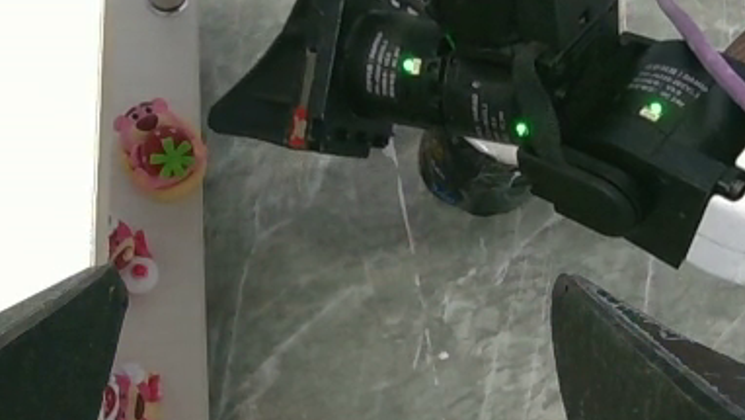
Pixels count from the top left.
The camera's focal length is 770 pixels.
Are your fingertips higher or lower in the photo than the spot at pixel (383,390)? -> higher
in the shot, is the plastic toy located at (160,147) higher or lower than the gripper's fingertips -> higher
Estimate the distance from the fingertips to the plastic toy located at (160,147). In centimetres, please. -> 35.5 centimeters
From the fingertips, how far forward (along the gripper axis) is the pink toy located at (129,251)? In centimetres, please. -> 17.1 centimeters
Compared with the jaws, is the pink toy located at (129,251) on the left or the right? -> left
